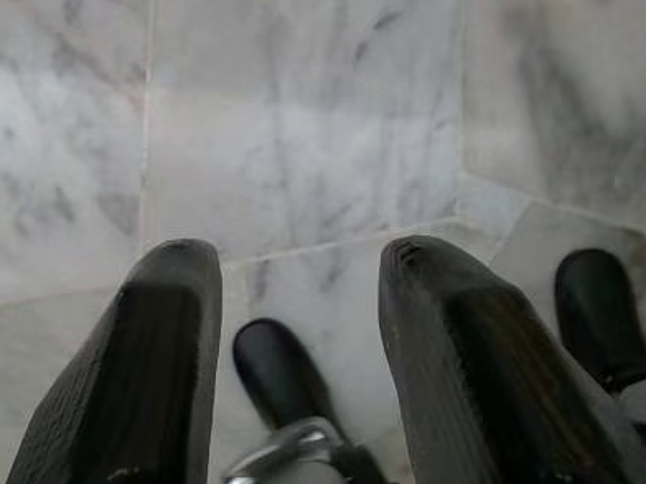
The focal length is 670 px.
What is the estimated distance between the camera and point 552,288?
68.6 cm

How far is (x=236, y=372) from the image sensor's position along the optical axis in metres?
0.673

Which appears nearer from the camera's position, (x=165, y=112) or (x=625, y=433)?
(x=625, y=433)

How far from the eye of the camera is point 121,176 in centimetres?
67.0

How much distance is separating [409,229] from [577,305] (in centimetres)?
17.1

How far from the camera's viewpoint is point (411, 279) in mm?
88

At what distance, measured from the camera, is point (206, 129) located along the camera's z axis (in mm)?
673

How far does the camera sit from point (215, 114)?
674mm

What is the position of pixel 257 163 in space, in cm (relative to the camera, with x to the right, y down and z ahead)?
(-6.7, -8.0, 67.5)

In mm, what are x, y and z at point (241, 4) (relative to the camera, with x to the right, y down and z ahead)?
(-85, -246, 676)

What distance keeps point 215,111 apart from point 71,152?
0.157 meters

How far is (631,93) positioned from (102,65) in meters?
0.536

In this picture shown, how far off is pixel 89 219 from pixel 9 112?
14.8cm

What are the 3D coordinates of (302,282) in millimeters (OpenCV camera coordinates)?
(-22, 40, 676)

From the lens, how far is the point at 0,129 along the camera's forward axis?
0.676 meters

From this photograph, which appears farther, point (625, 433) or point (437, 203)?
point (437, 203)

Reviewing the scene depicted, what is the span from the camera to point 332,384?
2.225 feet

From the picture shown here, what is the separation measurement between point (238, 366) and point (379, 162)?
24.8cm

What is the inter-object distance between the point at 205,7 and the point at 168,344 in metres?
0.667

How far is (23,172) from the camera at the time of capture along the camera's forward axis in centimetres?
67.6
